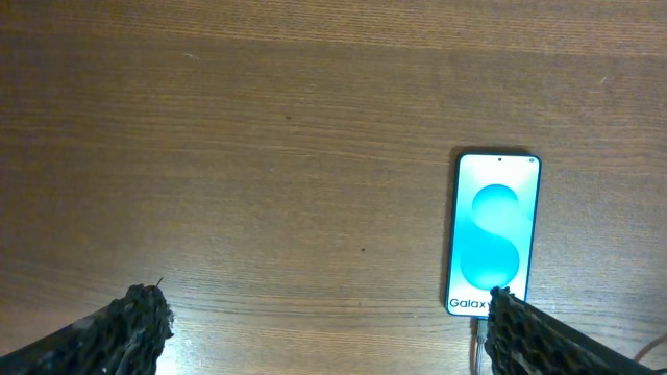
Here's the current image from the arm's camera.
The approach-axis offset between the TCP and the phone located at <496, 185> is 21.2cm.
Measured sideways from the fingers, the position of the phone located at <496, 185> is 15.1cm to the right.
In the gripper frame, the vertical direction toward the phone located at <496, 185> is down.
